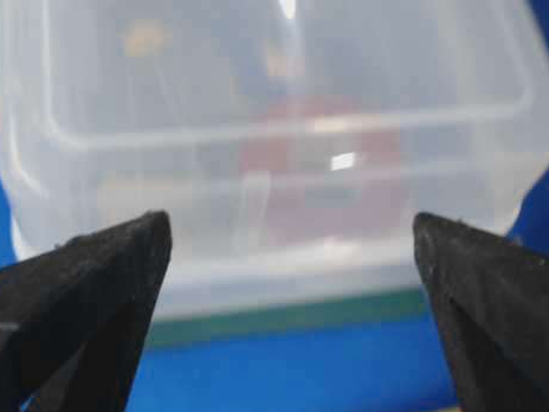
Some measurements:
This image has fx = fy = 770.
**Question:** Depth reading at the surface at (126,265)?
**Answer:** 13 cm

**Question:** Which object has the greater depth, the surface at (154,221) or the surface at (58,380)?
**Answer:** The surface at (154,221)

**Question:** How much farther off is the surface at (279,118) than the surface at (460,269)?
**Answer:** 27 cm

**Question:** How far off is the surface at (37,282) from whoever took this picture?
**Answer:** 11 cm

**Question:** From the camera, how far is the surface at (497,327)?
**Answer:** 12 cm

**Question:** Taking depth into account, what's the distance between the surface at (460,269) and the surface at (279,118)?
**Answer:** 28 cm

